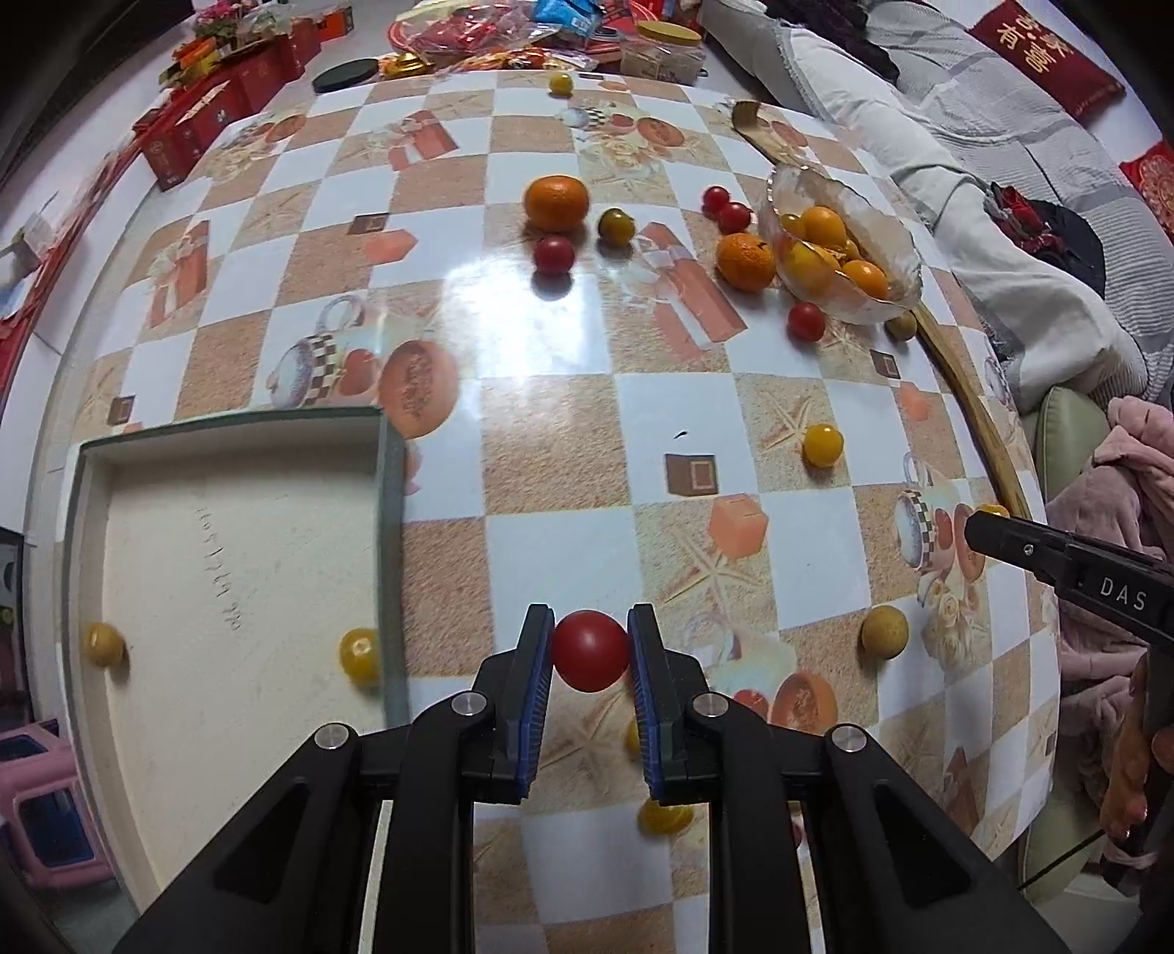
[request] Could you work out the distance between the red cherry tomato at pixel 589,653 and the green-rimmed cream tray at pixel 219,529? I need it in cm.
[reply] 18.5
[request] From this vantage point, how far off is the green-rimmed cream tray? I need it in cm.
[reply] 16.1
[request] How much is the width of the red cherry tomato at pixel 589,653? I need it in cm.
[reply] 2.2
[request] In terms of distance to the camera, which is greater: the yellow tomato at pixel 822,445 or the red cherry tomato at pixel 589,653?
[reply] yellow tomato
